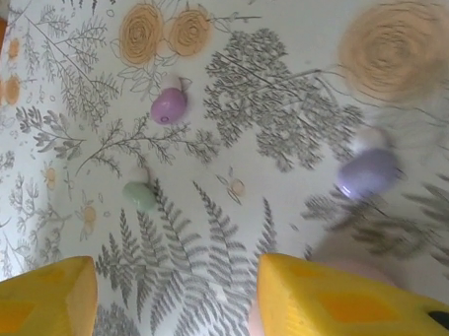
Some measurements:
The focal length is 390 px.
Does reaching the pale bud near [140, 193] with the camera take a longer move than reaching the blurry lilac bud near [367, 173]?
yes

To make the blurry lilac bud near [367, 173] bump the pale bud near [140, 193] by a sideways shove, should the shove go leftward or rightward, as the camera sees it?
leftward

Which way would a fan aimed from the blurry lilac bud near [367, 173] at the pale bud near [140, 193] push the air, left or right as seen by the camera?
left

